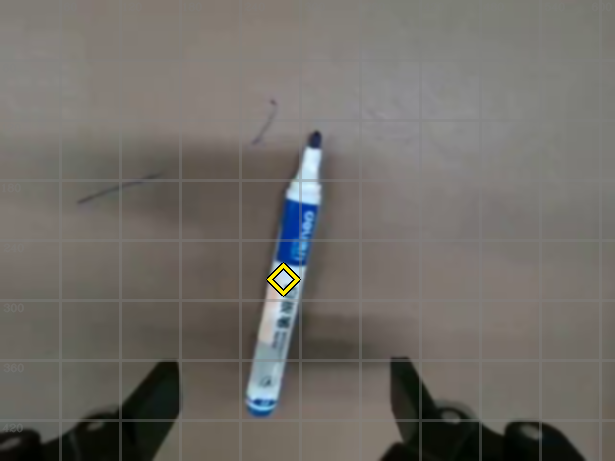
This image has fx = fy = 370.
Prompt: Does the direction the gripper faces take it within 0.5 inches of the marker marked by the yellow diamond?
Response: no

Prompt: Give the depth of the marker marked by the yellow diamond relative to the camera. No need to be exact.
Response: 6 inches

